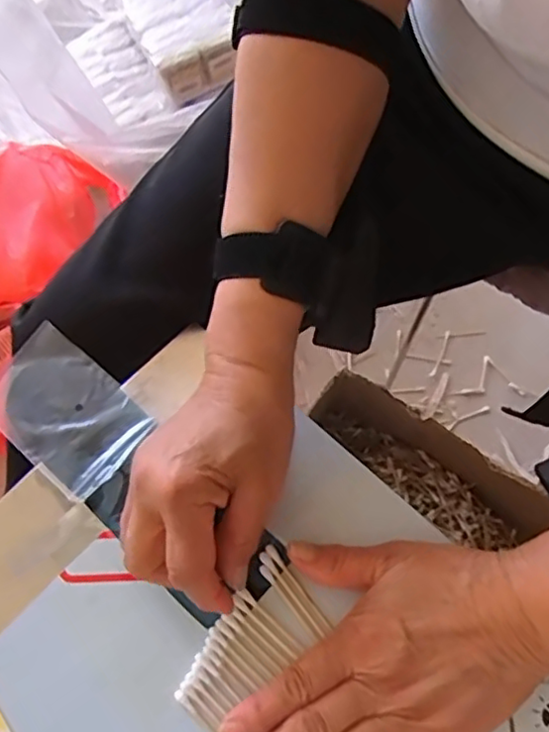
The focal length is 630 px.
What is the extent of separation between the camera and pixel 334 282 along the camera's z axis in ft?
1.106

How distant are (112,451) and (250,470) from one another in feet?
0.346

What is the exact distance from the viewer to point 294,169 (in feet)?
0.975

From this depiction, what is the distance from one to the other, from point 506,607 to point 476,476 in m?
0.442

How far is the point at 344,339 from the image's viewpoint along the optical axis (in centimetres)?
34.5

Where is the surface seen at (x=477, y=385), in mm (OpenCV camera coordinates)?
(271, 27, 844)

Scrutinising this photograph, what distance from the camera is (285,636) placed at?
0.321 meters

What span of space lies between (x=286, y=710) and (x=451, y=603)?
9.5 centimetres

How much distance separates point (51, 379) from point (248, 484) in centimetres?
15.5

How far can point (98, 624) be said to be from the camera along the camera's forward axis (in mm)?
334

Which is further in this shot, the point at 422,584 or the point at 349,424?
the point at 349,424

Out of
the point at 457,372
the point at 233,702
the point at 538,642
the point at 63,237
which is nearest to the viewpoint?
the point at 538,642

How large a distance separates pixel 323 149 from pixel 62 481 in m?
0.228

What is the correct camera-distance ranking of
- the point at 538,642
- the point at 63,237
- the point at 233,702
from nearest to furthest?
the point at 538,642
the point at 233,702
the point at 63,237

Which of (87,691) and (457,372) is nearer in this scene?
(87,691)

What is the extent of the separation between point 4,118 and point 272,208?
596 mm

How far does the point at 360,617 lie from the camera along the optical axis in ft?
1.003

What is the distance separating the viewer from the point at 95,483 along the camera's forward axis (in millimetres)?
355

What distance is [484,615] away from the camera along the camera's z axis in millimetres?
288

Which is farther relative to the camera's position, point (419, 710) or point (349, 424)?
point (349, 424)

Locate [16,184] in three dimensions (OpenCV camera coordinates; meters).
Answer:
(-0.305, -0.213, 0.751)

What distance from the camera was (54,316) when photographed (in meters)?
0.386

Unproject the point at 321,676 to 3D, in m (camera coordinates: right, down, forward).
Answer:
(0.023, 0.151, 0.300)
